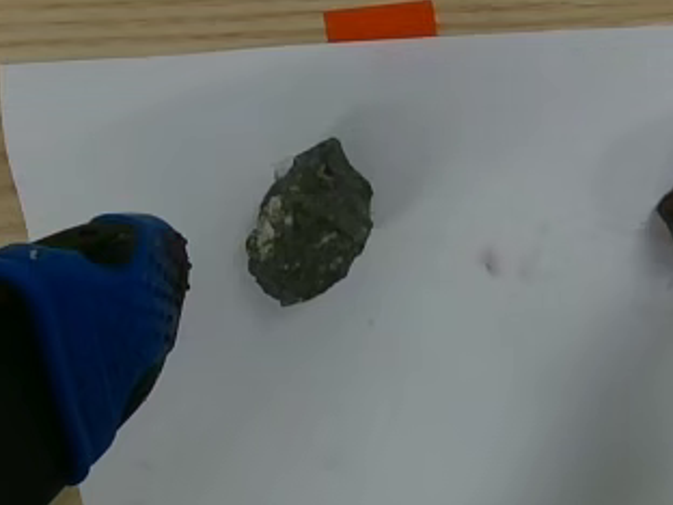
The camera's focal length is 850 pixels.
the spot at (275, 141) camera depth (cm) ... 16.1
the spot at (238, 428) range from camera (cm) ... 18.1
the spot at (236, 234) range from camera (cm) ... 16.7
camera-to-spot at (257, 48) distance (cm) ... 15.6
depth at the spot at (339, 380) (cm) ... 17.6
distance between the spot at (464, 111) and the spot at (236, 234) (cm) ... 5.0
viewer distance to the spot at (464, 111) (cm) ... 15.7
